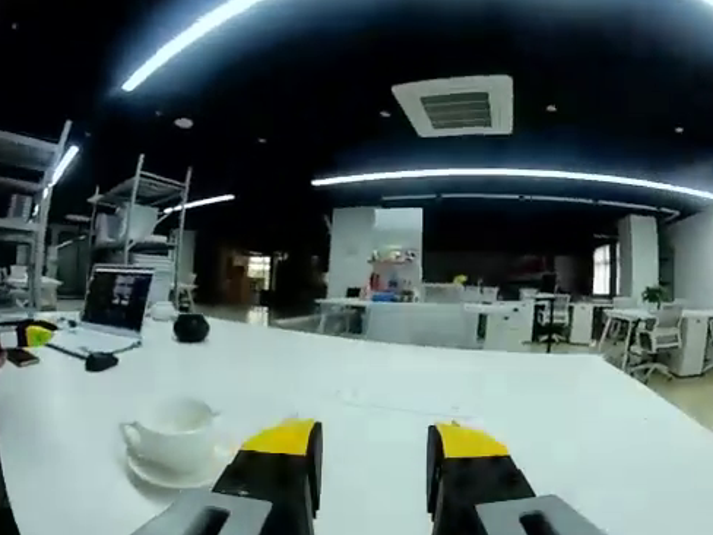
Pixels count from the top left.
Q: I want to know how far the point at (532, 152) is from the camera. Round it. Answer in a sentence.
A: The distance from the camera to the point at (532, 152) is 2.9 metres.
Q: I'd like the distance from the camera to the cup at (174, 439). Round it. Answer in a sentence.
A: The z-distance from the camera to the cup at (174, 439) is 0.2 metres.
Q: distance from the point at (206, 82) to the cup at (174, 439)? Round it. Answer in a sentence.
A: The 3D distance between the point at (206, 82) and the cup at (174, 439) comes to 2.9 metres.
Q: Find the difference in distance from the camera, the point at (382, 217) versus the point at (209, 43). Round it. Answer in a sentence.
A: The difference in camera distance, the point at (382, 217) minus the point at (209, 43), is 2.8 metres.
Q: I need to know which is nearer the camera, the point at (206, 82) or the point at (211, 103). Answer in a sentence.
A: Looking at the point at (206, 82) and the point at (211, 103), the camera sits closer to the point at (206, 82).
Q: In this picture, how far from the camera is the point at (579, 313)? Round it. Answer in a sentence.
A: From the lens, the point at (579, 313) is about 4.2 metres away.
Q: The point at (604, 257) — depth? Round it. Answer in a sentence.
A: Seen from the camera, the point at (604, 257) lies at a depth of 4.3 metres.
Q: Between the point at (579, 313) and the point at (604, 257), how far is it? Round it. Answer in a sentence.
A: Taking depth into account, the point at (604, 257) and the point at (579, 313) are 1.2 metres apart.
